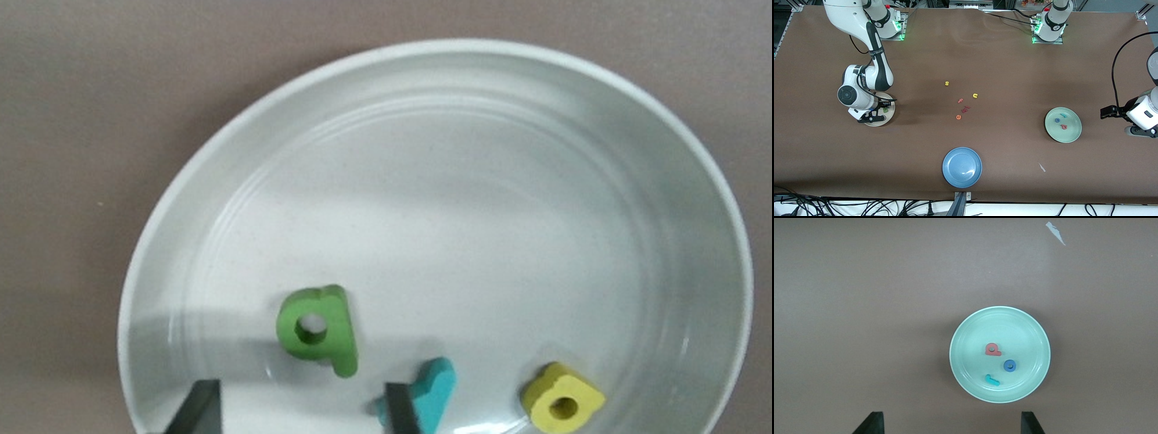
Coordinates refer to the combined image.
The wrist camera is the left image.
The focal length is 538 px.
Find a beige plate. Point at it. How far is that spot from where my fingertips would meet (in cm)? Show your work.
Where the fingertips would meet: at (304, 412), depth ≈ 16.4 cm
Beige plate: at (448, 159), depth ≈ 17.0 cm
Ahead = object depth - fingertip depth = 17.0 - 16.4 = 0.6 cm
Right of the fingertips ≈ 4.5 cm
Down from the fingertips ≈ -7.8 cm
Straight-line distance = sqrt(ahead^2 + right^2 + down^2) = sqrt(0.6^2 + 4.5^2 + (-7.8)^2) = 9.0 cm
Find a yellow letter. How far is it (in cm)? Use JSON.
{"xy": [562, 397], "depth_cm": 20.2}
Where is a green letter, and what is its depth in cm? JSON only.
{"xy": [319, 329], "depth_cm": 18.5}
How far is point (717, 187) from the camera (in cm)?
15.4
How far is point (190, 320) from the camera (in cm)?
17.7
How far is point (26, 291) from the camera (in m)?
0.184
